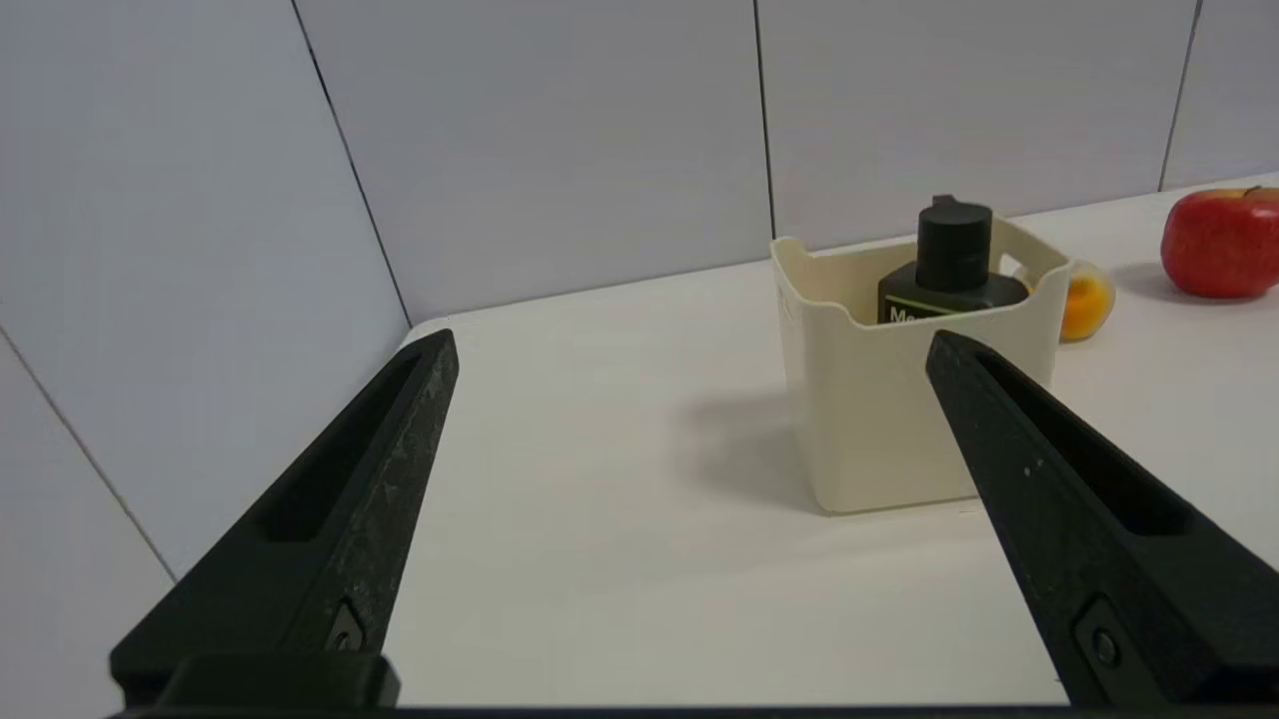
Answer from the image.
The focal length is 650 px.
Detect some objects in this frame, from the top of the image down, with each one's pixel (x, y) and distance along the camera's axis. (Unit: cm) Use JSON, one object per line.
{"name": "red apple", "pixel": [1216, 243], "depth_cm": 43.3}
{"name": "black bottle", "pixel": [949, 274], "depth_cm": 30.5}
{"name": "white plastic bin", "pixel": [872, 428], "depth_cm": 30.8}

